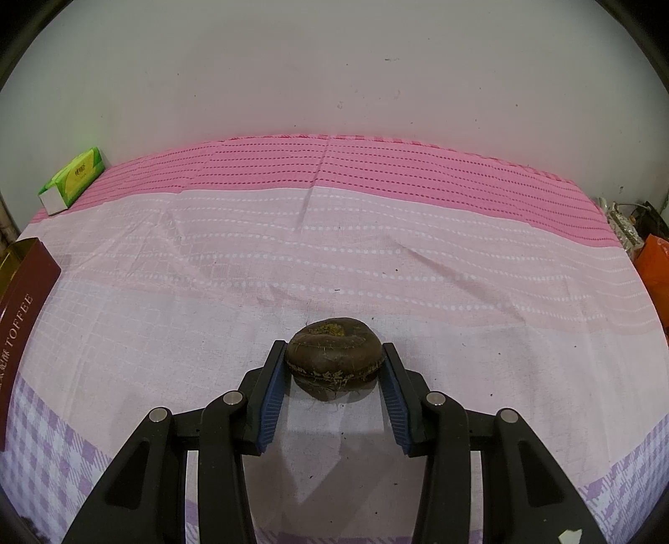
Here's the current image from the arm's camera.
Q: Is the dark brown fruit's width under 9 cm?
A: yes
